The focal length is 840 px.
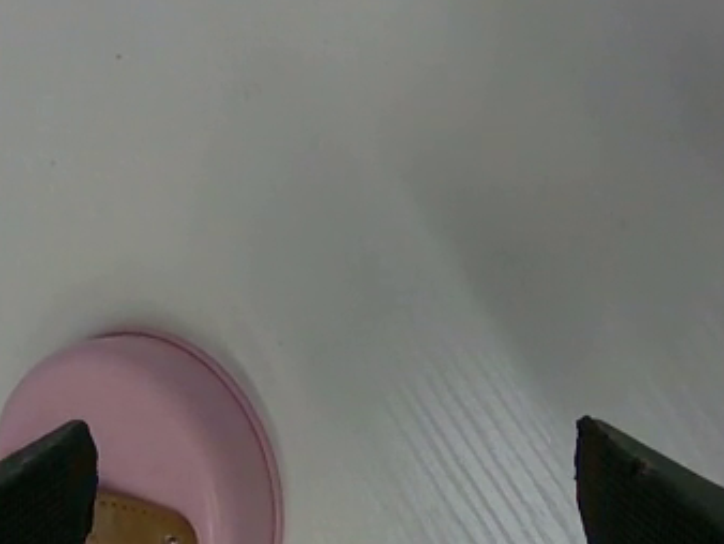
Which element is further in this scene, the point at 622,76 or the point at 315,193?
the point at 315,193

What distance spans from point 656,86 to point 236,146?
119 mm

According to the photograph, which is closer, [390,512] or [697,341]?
[697,341]

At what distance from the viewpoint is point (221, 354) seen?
0.845 feet

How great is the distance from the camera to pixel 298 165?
0.24m

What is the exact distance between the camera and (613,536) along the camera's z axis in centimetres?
12.7

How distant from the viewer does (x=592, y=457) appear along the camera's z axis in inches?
5.46

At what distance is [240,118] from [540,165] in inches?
3.62

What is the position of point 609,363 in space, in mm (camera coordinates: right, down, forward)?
(61, 23, 206)

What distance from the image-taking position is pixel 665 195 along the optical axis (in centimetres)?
20.0

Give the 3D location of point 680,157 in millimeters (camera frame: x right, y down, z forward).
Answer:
(74, -26, 198)

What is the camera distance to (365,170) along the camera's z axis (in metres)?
0.23

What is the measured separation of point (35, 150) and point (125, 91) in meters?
0.04

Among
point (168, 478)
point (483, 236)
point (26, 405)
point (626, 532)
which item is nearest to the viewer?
point (626, 532)

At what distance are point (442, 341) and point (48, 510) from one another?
0.13m

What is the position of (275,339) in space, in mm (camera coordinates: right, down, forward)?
(-26, 20, 249)

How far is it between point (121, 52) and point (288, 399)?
124 mm

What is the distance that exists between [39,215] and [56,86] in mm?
44

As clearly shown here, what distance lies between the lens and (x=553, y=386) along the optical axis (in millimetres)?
212

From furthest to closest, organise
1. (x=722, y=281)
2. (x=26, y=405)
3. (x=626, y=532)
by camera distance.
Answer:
(x=26, y=405), (x=722, y=281), (x=626, y=532)

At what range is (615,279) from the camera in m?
0.20

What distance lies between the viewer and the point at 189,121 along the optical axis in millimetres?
260

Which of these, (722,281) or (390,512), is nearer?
(722,281)
